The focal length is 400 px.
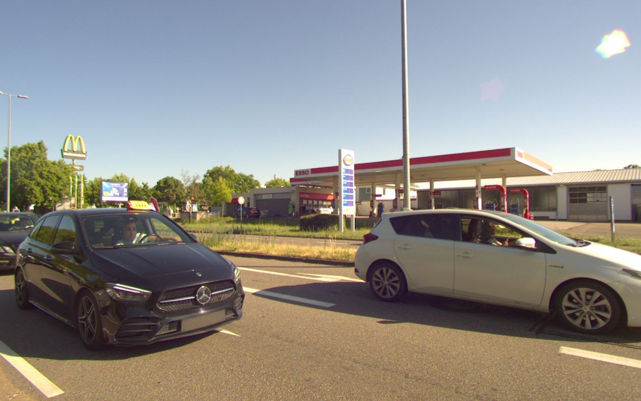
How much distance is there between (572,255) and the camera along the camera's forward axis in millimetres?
4980

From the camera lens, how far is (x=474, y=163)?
1320 inches

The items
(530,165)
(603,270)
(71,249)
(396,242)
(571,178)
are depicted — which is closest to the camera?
(71,249)

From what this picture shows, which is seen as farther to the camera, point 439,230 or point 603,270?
point 439,230

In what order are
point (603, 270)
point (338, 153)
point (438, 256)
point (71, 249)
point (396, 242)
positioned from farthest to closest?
point (338, 153) > point (396, 242) > point (438, 256) > point (603, 270) > point (71, 249)

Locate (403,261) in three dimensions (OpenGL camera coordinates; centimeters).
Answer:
(126, -91, -612)

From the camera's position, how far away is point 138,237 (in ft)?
20.3

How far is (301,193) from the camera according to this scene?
2182 inches

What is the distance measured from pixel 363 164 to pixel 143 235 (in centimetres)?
3483

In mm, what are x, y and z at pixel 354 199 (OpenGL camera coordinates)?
(2737, 99, -32590)

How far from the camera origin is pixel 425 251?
5945 mm

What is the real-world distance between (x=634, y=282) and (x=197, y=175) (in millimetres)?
46251

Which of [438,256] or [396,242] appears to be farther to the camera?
[396,242]

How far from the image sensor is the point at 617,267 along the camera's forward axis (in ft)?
15.9

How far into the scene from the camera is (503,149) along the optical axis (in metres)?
32.2

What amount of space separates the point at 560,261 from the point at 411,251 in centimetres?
189

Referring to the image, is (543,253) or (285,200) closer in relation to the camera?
(543,253)

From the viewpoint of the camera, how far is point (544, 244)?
517 cm

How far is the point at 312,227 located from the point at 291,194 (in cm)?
2253

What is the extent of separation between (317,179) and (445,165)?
16.5 metres

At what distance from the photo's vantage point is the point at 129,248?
4.85 m

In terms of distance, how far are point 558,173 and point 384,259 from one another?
62.5 meters

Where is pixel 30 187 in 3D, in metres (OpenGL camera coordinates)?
(-58.35, 2.49, -76.72)
